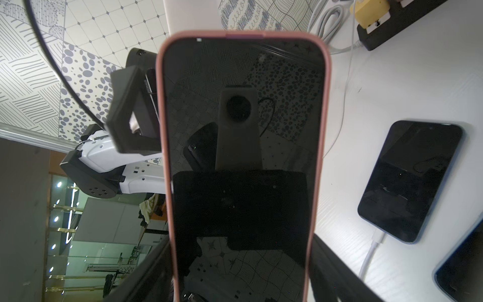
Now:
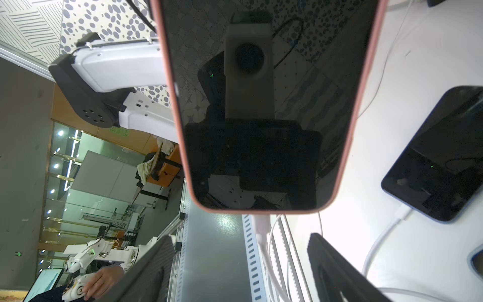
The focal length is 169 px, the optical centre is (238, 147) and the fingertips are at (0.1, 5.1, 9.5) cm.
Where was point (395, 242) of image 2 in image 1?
[377, 266]
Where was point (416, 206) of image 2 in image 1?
[387, 229]
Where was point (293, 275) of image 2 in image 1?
out of view
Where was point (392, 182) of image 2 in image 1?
[367, 204]
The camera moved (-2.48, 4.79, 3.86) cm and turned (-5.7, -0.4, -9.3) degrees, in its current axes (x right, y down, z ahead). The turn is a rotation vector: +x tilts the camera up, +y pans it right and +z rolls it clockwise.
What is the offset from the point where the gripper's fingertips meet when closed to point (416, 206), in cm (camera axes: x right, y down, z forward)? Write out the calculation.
Same point in image 1: (387, 229)
Lens distortion: small
With the camera's turn undone = (387, 229) rotated by (5.7, 0.4, 9.3) degrees = (369, 231)
Parallax in x = 369 - 416 = -47 px
Pixels from centre = 369 - 238 = 131 px
Depth = (focal length · move right - pixels from centre · move ahead) / parallax = (169 · (-2.48) - 131 · 3.86) / (-47) = (-419.12 - 505.66) / (-47) = -924.78 / (-47) = 19.7 cm
Right of the camera ≈ 20.7 cm
Down from the camera ≈ 6.4 cm
From the fingertips = (right, down, depth) - fingertips = (20.7, 6.4, 19.7) - (0.1, 5.1, 9.5) = (20.6, 1.3, 10.2) cm
Between the fingers? no
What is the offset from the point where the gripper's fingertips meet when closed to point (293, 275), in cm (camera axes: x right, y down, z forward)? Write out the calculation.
Same point in image 1: out of view, so can't triangulate
Estimated depth ≈ 28.7 cm
Right of the camera ≈ 9.4 cm
Down from the camera ≈ 20.3 cm
From the fingertips = (right, down, depth) - fingertips = (9.4, 20.3, 28.7) - (0.1, 5.1, 9.5) = (9.3, 15.2, 19.2) cm
Between the fingers? no
